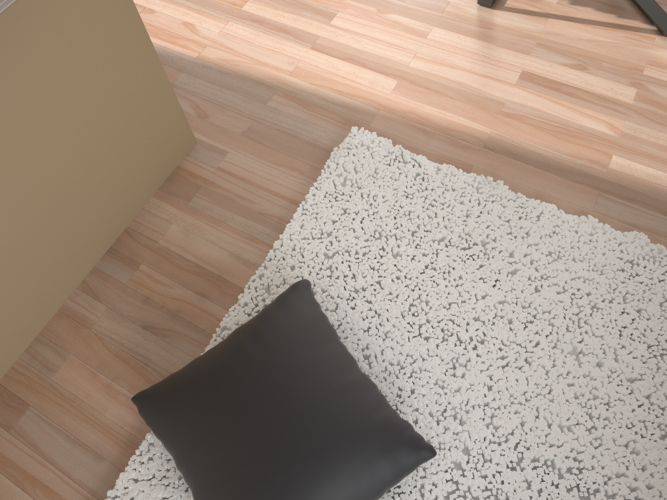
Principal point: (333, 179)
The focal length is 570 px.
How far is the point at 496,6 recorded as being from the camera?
97.5 inches

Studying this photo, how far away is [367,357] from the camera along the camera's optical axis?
1.67 metres

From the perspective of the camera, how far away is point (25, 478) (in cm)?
158

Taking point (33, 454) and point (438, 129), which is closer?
point (33, 454)

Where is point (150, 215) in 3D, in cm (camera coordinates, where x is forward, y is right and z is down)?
(202, -65, 13)

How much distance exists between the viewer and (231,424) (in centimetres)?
142

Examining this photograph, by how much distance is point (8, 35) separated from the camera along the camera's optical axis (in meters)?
1.33

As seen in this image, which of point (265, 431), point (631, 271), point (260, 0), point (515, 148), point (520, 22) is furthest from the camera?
point (260, 0)

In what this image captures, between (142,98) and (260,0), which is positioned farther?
(260,0)

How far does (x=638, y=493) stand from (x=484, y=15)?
181 centimetres

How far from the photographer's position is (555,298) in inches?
67.5

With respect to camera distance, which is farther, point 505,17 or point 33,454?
point 505,17

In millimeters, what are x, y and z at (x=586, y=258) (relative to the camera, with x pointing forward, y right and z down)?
(1776, 784, 247)

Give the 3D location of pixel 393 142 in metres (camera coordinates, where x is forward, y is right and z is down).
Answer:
(2.12, 0.22, -0.14)

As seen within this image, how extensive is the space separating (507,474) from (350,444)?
43 cm

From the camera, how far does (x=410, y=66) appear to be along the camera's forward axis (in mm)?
2322

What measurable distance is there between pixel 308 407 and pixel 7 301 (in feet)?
3.03

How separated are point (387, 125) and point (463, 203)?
44 cm

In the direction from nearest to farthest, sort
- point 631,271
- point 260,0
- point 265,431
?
point 265,431
point 631,271
point 260,0

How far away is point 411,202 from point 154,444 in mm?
1055

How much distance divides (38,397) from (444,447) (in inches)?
46.6

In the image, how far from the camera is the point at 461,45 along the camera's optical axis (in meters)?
2.36

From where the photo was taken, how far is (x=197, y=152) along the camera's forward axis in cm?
216
